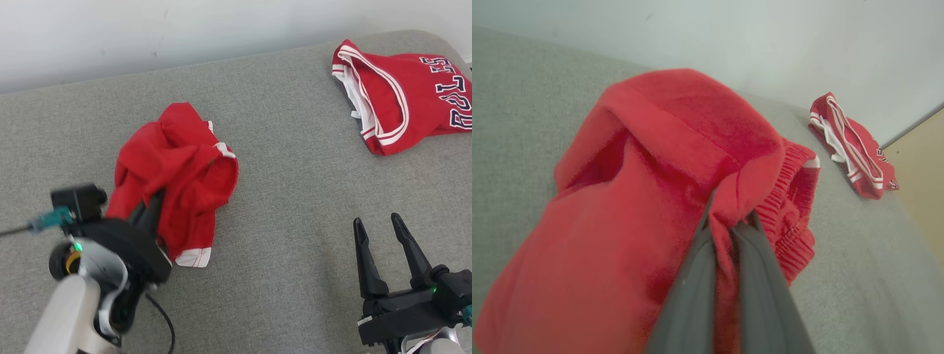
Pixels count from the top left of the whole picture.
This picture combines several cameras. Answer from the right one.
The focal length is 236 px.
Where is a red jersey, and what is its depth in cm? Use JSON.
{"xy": [852, 147], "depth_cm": 37.3}
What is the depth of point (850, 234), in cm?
28.8
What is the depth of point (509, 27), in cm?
30.3
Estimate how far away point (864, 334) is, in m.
0.21
